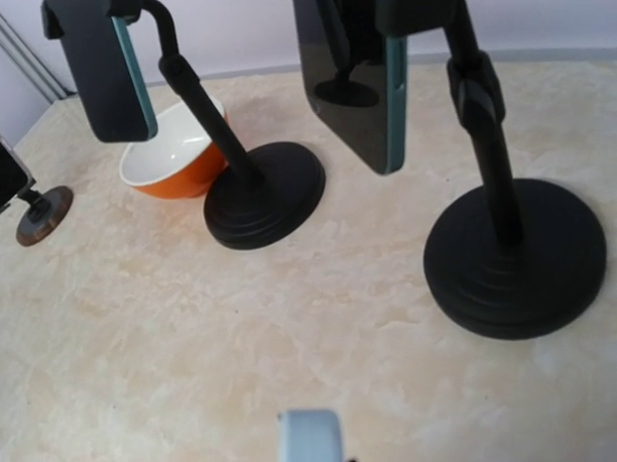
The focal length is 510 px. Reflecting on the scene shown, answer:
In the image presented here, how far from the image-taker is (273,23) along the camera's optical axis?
1.810 ft

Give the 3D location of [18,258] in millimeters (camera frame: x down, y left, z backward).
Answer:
(34, 354, -566)

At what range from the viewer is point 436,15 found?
0.14 meters

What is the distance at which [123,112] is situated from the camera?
1.001 ft

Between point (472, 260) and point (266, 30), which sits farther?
point (266, 30)

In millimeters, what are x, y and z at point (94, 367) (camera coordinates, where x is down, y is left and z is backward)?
(114, 178, -396)

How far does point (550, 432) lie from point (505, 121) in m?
0.24

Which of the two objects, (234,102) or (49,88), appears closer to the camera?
(234,102)

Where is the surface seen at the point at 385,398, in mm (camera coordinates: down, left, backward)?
(97, -45, -284)

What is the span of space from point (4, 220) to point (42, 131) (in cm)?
22.4

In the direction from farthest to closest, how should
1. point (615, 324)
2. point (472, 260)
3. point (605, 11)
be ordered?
point (605, 11), point (472, 260), point (615, 324)

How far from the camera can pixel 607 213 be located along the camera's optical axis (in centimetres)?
29.4

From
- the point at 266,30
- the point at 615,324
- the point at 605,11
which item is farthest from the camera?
the point at 266,30

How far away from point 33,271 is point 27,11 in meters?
0.48

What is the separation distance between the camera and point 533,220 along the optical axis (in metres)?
0.29

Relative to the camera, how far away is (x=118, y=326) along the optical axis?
0.41 m

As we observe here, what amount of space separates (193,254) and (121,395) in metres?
0.13

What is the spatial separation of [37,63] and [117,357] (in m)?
0.71

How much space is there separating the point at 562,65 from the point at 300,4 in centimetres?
30.0

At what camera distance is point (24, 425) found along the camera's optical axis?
0.39m

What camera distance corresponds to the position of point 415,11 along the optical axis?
0.439ft

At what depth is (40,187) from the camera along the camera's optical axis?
2.175 ft

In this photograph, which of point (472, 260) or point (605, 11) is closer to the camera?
point (472, 260)
